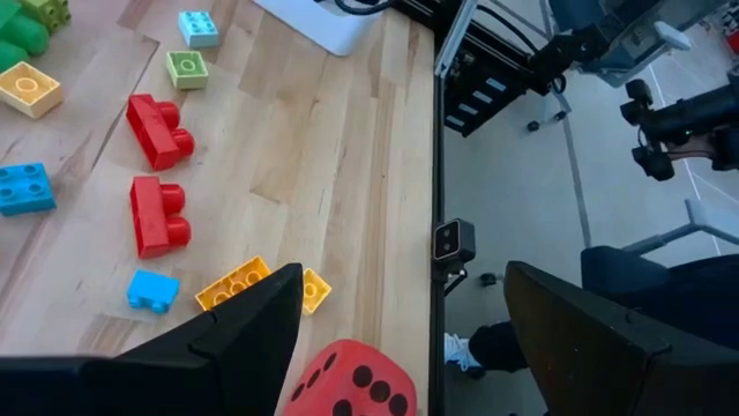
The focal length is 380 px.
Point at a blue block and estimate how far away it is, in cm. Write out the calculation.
Location: (27, 195)
Opposite edges: (22, 166), (28, 211)
Span in pixels = sqrt((28 - 22)**2 + (211 - 166)**2) = 45 px
True span ~ 3.5 cm
Distance from the camera = focal length * true span / span in pixels = 380 * 3.5 / 45 = 29.6 cm
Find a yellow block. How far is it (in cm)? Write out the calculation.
Location: (252, 270)
Opposite edges: (200, 304), (265, 263)
Span in pixels = sqrt((265 - 200)**2 + (304 - 263)**2) = 77 px
True span ~ 6.3 cm
Distance from the camera = focal length * true span / span in pixels = 380 * 6.3 / 77 = 31.1 cm
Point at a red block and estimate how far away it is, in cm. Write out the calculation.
Location: (157, 200)
Opposite edges: (155, 177), (165, 252)
Span in pixels = sqrt((165 - 155)**2 + (252 - 177)**2) = 76 px
True span ~ 6.4 cm
Distance from the camera = focal length * true span / span in pixels = 380 * 6.4 / 76 = 32.0 cm
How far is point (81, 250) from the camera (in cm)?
29.8
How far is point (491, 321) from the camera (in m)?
1.586
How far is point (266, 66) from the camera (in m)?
0.460
